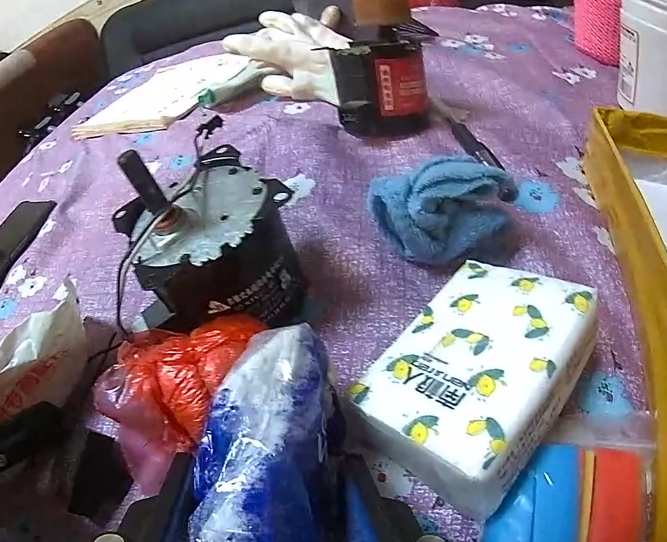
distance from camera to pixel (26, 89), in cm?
113.5cm
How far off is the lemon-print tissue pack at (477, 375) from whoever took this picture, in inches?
4.2in
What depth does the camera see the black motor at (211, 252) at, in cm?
13.4cm
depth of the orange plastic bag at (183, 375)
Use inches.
4.9in
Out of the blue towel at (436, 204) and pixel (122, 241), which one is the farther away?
pixel (122, 241)
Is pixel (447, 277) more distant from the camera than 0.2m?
no
